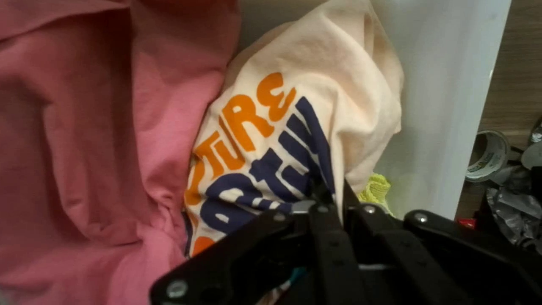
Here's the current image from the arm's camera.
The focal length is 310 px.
- nearest to cam (the spot at x=479, y=91|the spot at x=57, y=227): the spot at x=479, y=91
- nearest to cam (the spot at x=67, y=107|the spot at x=230, y=271): the spot at x=230, y=271
- nearest to cam (the spot at x=366, y=159|the spot at x=84, y=98): the spot at x=366, y=159
- camera depth of the spot at x=426, y=104: 177 millimeters
- the spot at x=366, y=159 to the spot at x=57, y=227 dist: 189 millimeters
- the spot at x=230, y=271 to the spot at x=67, y=107 straight line: 152 millimeters
- 3D dist the spot at x=84, y=98 to the spot at x=479, y=91: 219 millimeters
